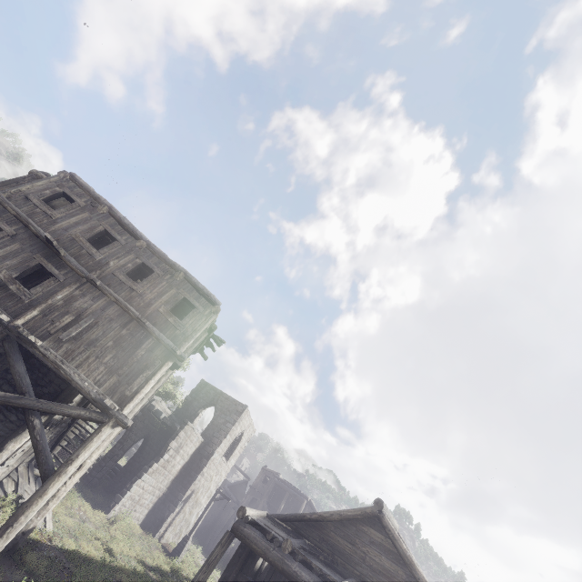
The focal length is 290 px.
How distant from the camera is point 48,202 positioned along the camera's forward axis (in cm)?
1311

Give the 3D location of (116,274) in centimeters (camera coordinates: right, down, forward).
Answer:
(-717, -69, 1198)

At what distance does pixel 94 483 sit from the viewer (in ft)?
67.5

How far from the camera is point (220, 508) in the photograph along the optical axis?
37.5 m

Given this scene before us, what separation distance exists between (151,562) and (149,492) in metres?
4.09

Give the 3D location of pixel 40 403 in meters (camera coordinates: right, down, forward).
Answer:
(-7.95, 3.56, 9.23)

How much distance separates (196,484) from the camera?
80.1 ft

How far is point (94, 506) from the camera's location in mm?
18438

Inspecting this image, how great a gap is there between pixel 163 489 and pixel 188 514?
442 cm

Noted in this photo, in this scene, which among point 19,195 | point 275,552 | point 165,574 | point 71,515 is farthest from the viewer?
point 165,574

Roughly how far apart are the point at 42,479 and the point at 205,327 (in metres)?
7.21

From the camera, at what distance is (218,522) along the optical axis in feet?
124

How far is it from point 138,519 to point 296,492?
899 inches

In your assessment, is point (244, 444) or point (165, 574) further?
point (244, 444)

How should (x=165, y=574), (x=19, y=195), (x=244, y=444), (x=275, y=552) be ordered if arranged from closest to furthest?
(x=275, y=552)
(x=19, y=195)
(x=165, y=574)
(x=244, y=444)

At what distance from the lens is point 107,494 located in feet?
72.1

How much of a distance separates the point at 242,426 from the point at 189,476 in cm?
613

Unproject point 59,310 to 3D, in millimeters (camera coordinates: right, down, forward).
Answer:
(-8369, 707, 10523)

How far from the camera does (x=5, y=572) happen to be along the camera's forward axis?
26.5 ft

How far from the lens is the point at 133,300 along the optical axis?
11906 millimetres

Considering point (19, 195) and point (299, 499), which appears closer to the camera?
point (19, 195)

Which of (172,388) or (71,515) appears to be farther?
(172,388)

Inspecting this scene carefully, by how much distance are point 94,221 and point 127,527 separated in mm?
19911
